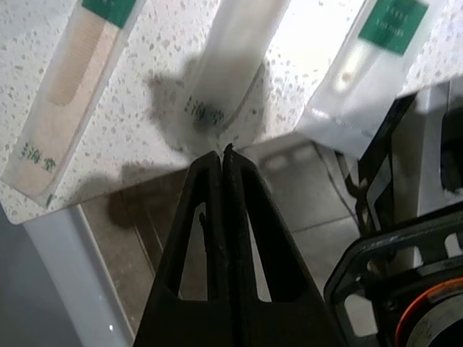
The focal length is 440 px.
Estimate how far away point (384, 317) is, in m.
0.293
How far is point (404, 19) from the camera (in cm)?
22.5
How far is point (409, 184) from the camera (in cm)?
84.3
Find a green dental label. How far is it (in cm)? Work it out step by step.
Pixel: (398, 10)
Edge pixels: (372, 10), (415, 32)
Size in pixels = sqrt((415 - 372)**2 + (32 - 10)**2) = 48 px
Real size ~ 2.5 cm
Distance from the camera = focal length * real size / size in pixels = 440 * 2.5 / 48 = 22.9 cm
